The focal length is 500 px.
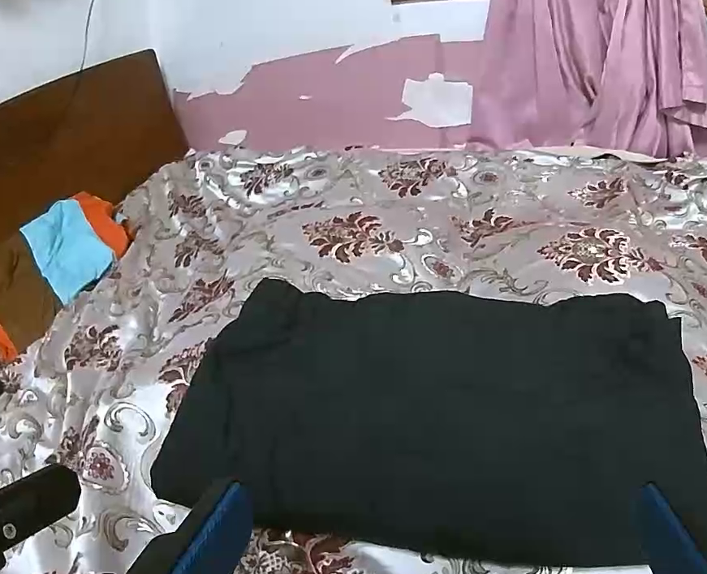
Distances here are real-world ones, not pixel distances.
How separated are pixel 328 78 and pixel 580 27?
78.0 cm

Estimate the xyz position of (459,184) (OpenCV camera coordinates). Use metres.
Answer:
(0.238, -0.241, 1.123)

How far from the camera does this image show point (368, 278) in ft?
2.67

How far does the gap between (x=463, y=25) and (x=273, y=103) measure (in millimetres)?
684

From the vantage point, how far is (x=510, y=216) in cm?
101.1

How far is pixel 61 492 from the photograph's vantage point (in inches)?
5.64

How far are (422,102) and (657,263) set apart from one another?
38.10 inches

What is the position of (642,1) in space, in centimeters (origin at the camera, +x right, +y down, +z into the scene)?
(71.0, -79.4, 99.8)

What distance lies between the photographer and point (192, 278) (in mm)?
986

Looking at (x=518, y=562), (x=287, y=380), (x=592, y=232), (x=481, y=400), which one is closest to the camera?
(x=518, y=562)

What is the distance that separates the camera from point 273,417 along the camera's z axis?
0.45 meters

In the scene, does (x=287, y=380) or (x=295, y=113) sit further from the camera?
(x=295, y=113)

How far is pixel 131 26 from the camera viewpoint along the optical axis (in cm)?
147.4

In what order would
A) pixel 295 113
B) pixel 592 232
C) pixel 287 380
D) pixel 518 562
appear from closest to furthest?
1. pixel 518 562
2. pixel 287 380
3. pixel 592 232
4. pixel 295 113

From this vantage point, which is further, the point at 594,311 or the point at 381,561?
the point at 594,311

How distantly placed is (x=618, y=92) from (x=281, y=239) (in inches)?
37.63

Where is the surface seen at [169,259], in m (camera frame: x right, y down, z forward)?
(-0.450, -0.076, 1.158)

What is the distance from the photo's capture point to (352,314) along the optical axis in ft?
1.77

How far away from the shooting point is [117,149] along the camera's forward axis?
4.726 feet

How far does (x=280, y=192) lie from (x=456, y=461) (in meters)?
1.06

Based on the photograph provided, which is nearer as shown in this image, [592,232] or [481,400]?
[481,400]

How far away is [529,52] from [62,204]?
133.0 cm

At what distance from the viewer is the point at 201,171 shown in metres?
1.54
